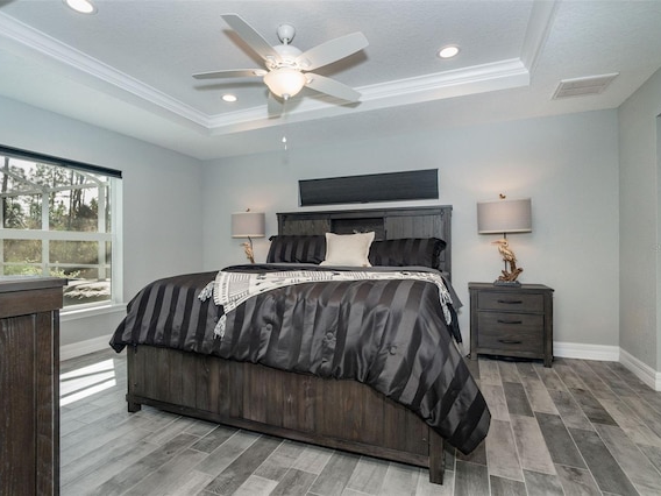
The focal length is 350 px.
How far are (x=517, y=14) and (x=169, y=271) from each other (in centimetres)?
438

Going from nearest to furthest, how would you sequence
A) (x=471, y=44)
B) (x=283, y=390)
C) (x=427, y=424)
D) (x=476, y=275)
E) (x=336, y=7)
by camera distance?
1. (x=427, y=424)
2. (x=283, y=390)
3. (x=336, y=7)
4. (x=471, y=44)
5. (x=476, y=275)

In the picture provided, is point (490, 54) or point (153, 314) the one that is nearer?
point (153, 314)

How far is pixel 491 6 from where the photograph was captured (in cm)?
217

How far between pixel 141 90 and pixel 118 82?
0.22 meters

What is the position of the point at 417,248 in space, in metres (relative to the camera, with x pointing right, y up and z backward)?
(0.85, -0.01, -3.43)

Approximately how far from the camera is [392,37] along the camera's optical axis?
2.48 meters

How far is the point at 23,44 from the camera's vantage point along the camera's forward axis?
7.57 ft

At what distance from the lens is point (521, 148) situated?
3.56m

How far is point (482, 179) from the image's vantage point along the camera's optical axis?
3.70 meters

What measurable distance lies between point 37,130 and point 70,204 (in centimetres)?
74

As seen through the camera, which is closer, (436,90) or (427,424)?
(427,424)

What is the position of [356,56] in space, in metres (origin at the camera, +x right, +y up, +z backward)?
(0.20, 1.50, -2.72)

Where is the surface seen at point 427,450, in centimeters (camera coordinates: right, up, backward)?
(43, -90, -155)

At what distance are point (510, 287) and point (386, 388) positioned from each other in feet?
7.37

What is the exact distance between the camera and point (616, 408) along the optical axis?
2276 mm

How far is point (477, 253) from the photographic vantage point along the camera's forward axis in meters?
3.70

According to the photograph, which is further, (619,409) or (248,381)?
(619,409)

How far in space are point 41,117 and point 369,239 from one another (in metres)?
3.28

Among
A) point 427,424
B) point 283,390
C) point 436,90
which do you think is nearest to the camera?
point 427,424

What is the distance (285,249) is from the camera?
3.94 m

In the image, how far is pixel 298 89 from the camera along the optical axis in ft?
7.55

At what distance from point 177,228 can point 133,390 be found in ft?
9.31
